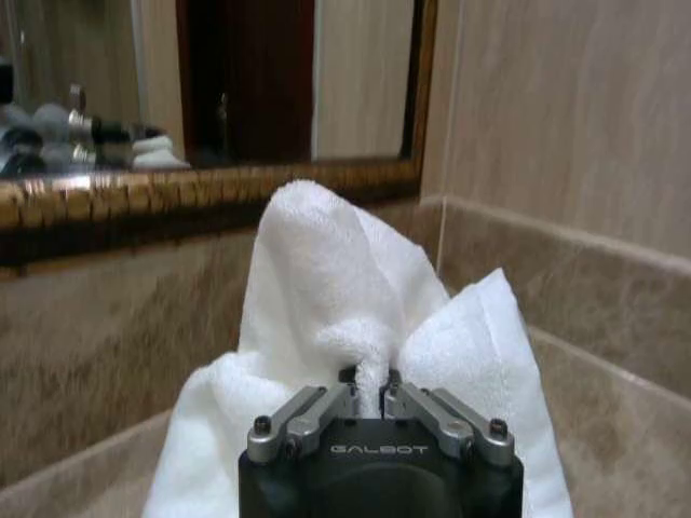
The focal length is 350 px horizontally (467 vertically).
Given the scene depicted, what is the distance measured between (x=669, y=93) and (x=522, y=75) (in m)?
0.172

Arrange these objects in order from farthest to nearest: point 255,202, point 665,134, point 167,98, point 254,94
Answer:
point 167,98 → point 254,94 → point 665,134 → point 255,202

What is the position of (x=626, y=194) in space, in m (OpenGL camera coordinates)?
(0.352, 0.066, -0.445)

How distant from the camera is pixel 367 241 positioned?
0.747ft

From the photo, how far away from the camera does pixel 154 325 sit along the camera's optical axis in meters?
0.315

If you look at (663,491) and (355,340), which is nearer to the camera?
(355,340)

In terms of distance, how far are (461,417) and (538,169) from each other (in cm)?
45.9

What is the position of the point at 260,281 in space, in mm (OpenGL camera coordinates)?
(-56, -8, -225)

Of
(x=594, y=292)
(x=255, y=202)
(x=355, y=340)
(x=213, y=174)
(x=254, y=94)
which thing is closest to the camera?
(x=355, y=340)

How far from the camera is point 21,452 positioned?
0.265 m

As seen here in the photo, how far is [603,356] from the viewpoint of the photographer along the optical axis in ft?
1.539

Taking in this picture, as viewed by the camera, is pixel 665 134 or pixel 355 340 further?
pixel 665 134

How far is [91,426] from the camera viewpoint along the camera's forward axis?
0.295m

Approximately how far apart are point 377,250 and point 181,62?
1341mm

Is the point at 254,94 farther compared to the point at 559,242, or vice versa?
the point at 254,94

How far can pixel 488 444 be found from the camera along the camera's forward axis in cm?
12.6

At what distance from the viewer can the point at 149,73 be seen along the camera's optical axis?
60.66 inches

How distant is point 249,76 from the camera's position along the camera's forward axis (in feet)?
3.882

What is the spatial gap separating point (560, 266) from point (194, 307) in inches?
18.65

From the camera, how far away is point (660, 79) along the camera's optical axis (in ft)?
1.357

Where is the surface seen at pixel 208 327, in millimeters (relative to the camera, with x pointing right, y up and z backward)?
(-139, -47, -351)

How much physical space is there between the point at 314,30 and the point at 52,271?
0.710 meters

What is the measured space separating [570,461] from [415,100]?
0.373 meters
